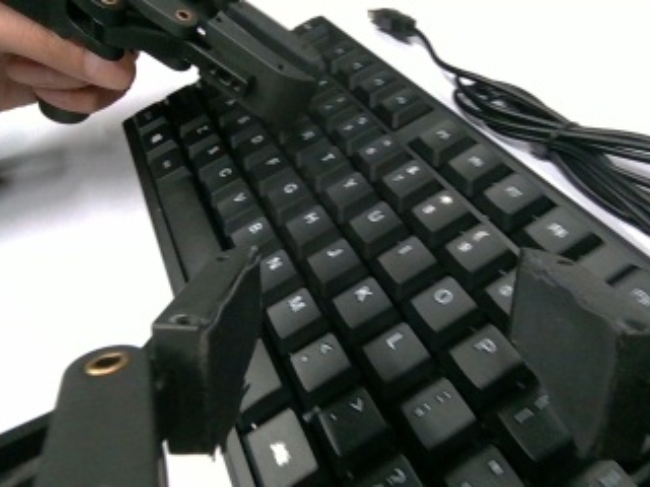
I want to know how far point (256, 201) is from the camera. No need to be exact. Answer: 18 cm
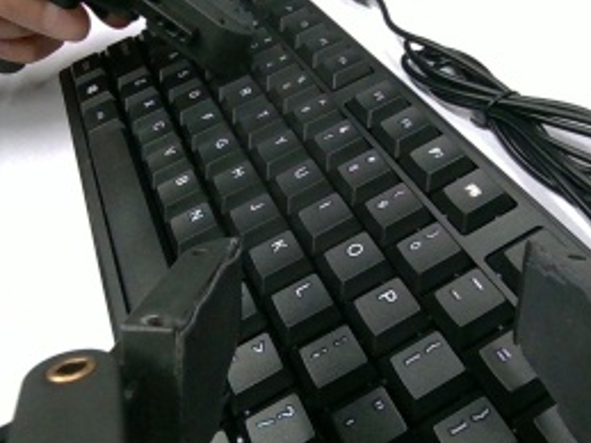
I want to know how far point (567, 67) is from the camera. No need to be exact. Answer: 20 cm
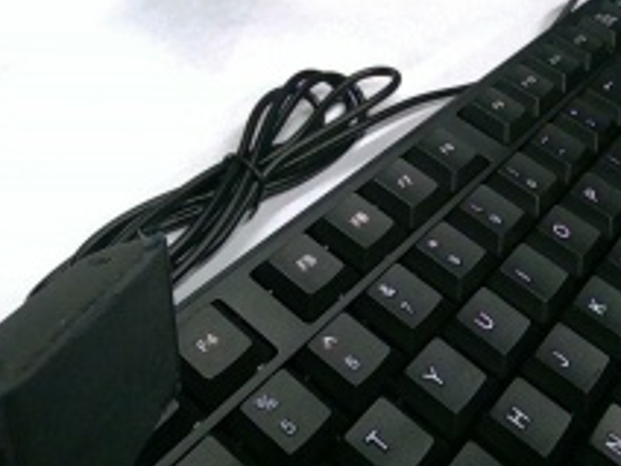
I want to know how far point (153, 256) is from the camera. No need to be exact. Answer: 9 cm
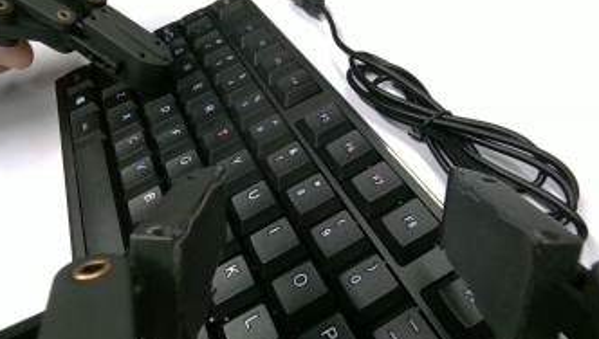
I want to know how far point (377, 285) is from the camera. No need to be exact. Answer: 12 cm
